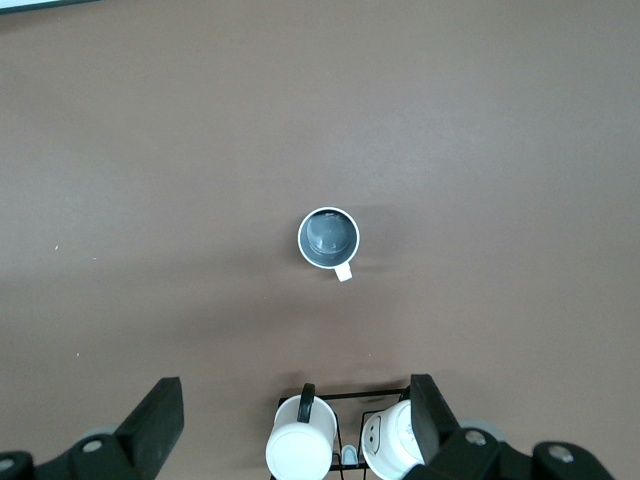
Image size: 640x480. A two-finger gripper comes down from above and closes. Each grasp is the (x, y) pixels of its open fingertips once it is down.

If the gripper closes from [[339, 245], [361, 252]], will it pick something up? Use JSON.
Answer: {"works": true}

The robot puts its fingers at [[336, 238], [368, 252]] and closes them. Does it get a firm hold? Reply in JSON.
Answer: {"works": true}

